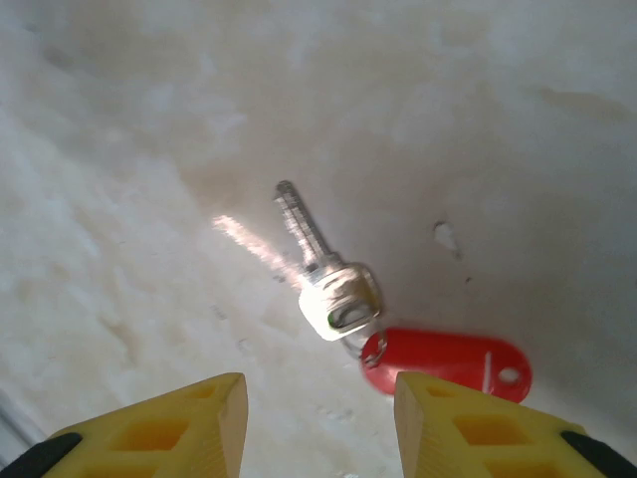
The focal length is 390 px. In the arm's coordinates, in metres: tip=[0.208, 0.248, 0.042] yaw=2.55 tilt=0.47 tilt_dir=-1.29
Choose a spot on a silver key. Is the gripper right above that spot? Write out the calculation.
Silver key: pixel (320, 267)
Where the gripper would land: (361, 335)
Error right in the image: about -0.013 m
Error up in the image: about 0.021 m
Image right, in the arm's axes = (cos(yaw), sin(yaw)) = (cos(2.55), sin(2.55)) = (-0.830, 0.558)
Image up, in the arm's axes = (-sin(yaw), cos(yaw)) = (-0.558, -0.830)
Move = error right * image right + error up * image up = -0.013 * (-0.830, 0.558) + 0.021 * (-0.558, -0.830) = (-0.001, -0.025) m
Target = tip + move = (0.208, 0.248) + (-0.001, -0.025) = (0.207, 0.223) m
Distance to move = sqrt((-0.001)^2 + (-0.025)^2) = 0.025 m
Lined up (within 0.02 m)? 0.025 >= 0.02, so no
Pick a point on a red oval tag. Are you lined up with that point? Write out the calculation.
Red oval tag: pixel (448, 360)
Where the gripper would land: (361, 335)
Error right in the image: about 0.028 m
Error up in the image: about -0.003 m
Image right, in the arm's axes = (cos(yaw), sin(yaw)) = (cos(2.55), sin(2.55)) = (-0.830, 0.558)
Image up, in the arm's axes = (-sin(yaw), cos(yaw)) = (-0.558, -0.830)
Move = error right * image right + error up * image up = 0.028 * (-0.830, 0.558) + (-0.003) * (-0.558, -0.830) = (-0.022, 0.018) m
Target = tip + move = (0.208, 0.248) + (-0.022, 0.018) = (0.186, 0.266) m
Distance to move = sqrt((-0.022)^2 + 0.018^2) = 0.028 m
Lined up (within 0.02 m)? 0.028 >= 0.02, so no
